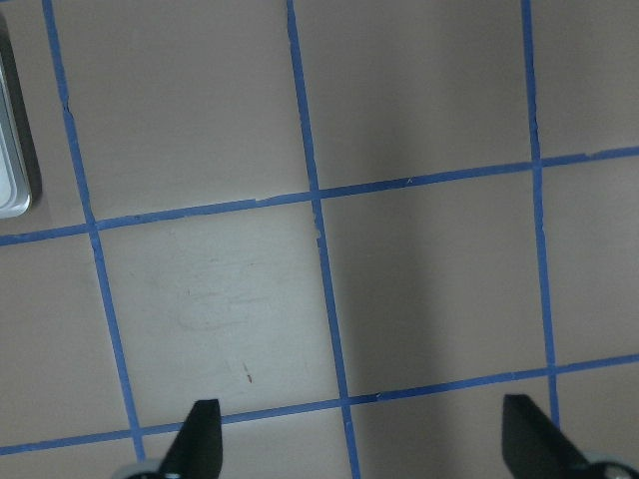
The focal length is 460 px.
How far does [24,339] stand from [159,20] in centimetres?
37.2

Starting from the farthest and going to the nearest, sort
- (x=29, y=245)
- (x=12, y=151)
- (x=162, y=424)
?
(x=162, y=424) → (x=29, y=245) → (x=12, y=151)

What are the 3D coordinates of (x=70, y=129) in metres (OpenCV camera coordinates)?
(-0.261, -0.117, 0.480)

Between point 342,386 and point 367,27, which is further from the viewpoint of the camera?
point 342,386

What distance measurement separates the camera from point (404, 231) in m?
0.504

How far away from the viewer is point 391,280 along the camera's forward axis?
51.1 centimetres

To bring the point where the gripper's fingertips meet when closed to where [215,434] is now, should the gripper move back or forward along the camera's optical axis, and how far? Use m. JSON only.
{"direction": "back", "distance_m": 0.021}

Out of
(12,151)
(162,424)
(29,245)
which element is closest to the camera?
(12,151)

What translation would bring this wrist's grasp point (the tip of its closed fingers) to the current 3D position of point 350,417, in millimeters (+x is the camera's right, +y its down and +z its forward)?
(20, 145, 371)

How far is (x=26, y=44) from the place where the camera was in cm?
46.8

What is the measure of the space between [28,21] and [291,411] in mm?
496

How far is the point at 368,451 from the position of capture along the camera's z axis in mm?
538

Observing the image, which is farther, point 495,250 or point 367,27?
point 495,250

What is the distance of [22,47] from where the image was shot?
0.468 m

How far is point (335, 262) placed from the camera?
0.507m

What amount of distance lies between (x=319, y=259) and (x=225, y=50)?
0.239 meters

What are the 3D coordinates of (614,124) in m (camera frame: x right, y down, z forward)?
(0.314, -0.126, 0.496)

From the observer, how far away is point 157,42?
0.471m

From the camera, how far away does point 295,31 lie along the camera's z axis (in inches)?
18.64

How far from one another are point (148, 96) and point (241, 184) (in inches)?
5.11

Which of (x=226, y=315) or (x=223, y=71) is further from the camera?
(x=226, y=315)

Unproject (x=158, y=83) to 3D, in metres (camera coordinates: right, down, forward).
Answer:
(-0.169, -0.163, 0.476)

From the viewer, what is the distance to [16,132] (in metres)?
0.464

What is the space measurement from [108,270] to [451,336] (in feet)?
1.263

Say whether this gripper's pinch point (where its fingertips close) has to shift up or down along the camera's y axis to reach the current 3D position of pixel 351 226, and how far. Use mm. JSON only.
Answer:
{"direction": "up", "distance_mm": 74}

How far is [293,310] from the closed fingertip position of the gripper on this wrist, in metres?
0.356

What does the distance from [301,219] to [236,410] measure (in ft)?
0.757
